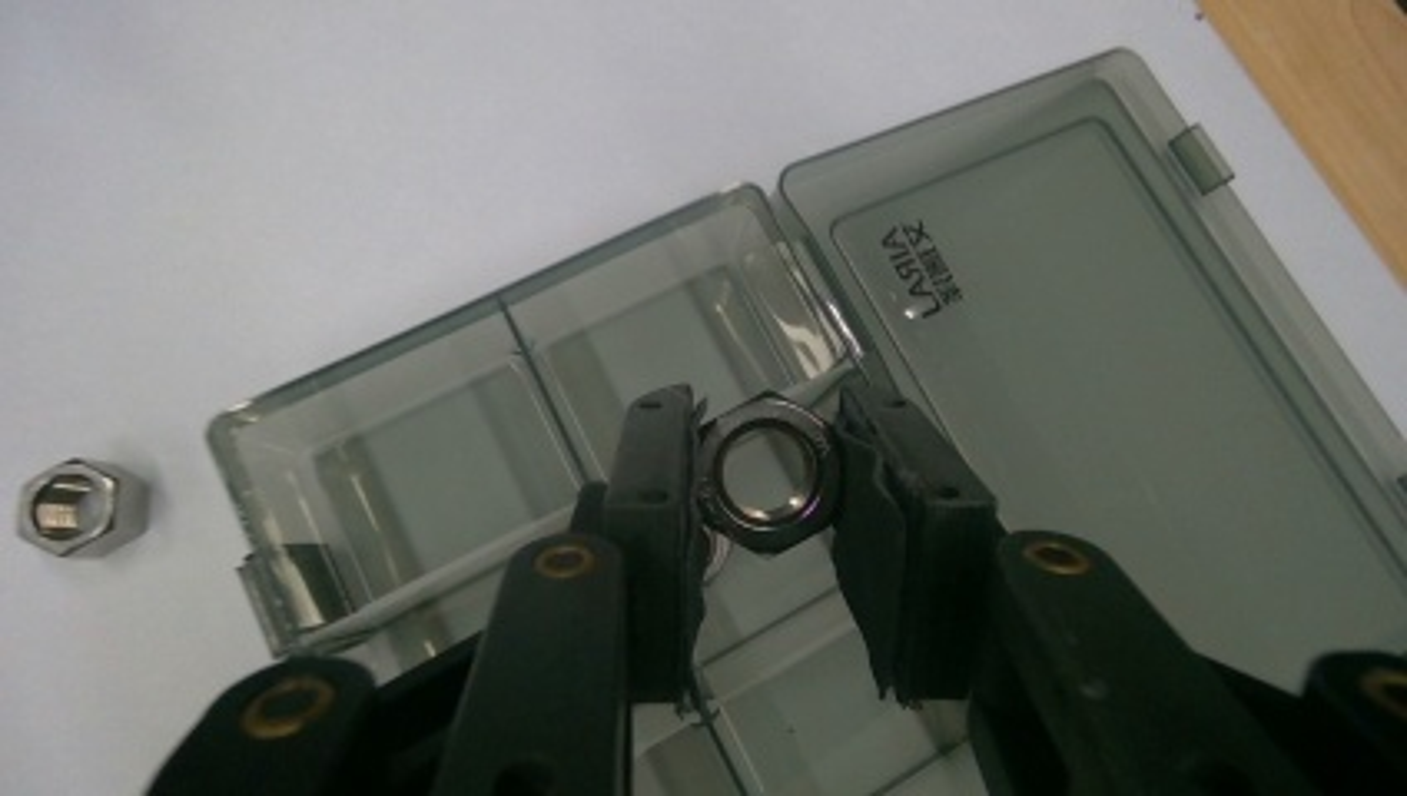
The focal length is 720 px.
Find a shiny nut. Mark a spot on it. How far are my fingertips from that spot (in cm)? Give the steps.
Where the fingertips would meet: pixel (758, 453), depth ~ 11.2 cm
Shiny nut: pixel (84, 499), depth ~ 16.7 cm
Ahead = object depth - fingertip depth = 16.7 - 11.2 = 5.5 cm
Right of the fingertips ~ -15.3 cm
Down from the fingertips ~ 1.5 cm
Distance = sqrt(ahead**2 + right**2 + down**2) = sqrt(5.5**2 + (-15.3)**2 + 1.5**2) = 16.3 cm
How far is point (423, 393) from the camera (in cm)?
18.7
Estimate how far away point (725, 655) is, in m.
0.182
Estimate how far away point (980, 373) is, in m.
0.191
